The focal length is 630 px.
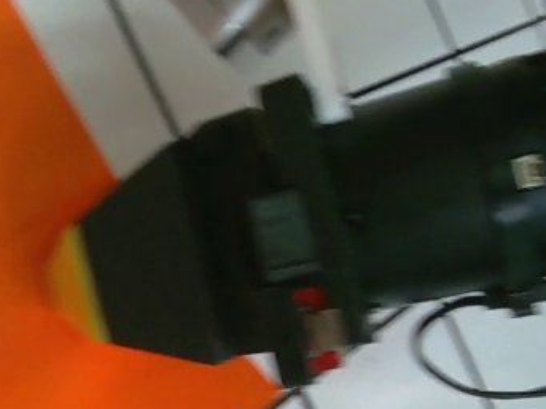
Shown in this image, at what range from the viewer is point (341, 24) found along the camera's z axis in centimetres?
33.1

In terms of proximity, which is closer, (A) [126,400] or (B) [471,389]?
(A) [126,400]

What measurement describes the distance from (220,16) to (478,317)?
22.5 cm

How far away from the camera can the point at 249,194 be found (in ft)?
0.530

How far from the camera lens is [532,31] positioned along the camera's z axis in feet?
1.468

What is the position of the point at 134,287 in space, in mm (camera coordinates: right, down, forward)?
(-37, 22, 166)

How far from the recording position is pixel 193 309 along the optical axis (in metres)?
0.161

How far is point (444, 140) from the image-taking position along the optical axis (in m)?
0.153

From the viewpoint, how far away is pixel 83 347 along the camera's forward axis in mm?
202

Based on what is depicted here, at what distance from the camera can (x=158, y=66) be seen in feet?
0.834

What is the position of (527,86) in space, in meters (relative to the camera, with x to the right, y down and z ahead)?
(0.056, -0.026, 0.154)

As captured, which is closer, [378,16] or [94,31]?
[94,31]

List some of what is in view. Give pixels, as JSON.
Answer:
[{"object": "black cable", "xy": [530, 393]}]

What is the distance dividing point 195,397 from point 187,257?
0.083 metres

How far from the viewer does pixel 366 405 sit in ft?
0.893

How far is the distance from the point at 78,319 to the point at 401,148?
0.103m
